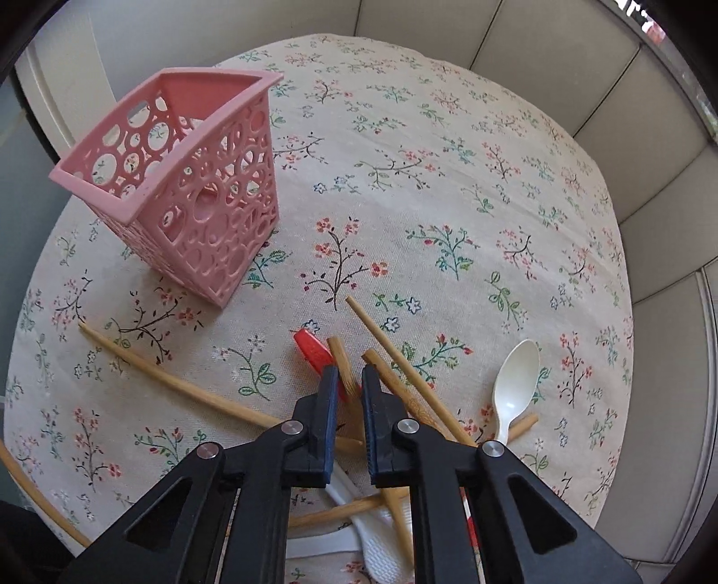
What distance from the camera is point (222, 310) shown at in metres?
0.144

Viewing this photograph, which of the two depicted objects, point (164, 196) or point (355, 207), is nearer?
point (164, 196)

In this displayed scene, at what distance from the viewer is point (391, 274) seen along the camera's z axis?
0.544 feet

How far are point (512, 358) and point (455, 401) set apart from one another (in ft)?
0.145

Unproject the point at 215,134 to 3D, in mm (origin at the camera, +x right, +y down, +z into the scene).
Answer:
(-43, -54, 68)

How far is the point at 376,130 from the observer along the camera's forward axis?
0.215 metres

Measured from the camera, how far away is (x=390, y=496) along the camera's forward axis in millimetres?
117

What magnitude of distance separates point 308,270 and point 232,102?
0.345 feet

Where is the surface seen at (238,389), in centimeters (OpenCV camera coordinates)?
(-5.9, 4.6, 13.3)

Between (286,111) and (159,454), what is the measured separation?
291mm

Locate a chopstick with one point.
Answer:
(340, 360)

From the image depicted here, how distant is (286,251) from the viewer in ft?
0.529

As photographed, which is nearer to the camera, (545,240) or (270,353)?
(270,353)

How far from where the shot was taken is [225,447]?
12.2 centimetres

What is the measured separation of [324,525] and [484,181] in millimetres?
291

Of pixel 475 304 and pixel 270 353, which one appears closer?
pixel 270 353

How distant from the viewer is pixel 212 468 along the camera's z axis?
0.188 feet

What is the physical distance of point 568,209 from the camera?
23.1 centimetres

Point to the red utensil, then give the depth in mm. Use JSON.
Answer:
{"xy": [314, 348], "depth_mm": 138}

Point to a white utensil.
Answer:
(382, 557)
